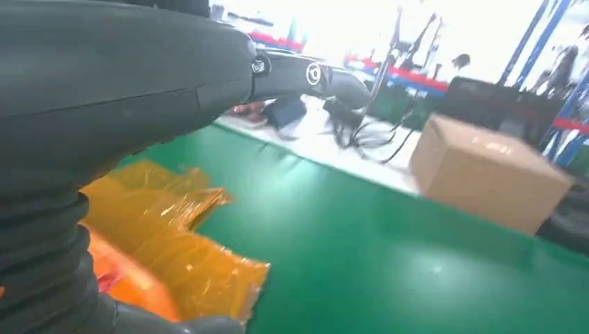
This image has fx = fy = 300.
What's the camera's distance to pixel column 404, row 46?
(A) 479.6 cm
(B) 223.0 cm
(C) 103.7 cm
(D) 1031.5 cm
B
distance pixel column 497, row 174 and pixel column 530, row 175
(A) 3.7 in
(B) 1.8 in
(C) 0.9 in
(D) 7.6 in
B
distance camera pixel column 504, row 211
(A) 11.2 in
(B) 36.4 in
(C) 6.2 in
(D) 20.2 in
D
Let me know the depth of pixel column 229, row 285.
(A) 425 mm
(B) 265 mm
B
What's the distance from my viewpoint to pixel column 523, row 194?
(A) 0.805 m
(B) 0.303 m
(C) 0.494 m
C
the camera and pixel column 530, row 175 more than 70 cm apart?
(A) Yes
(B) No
B
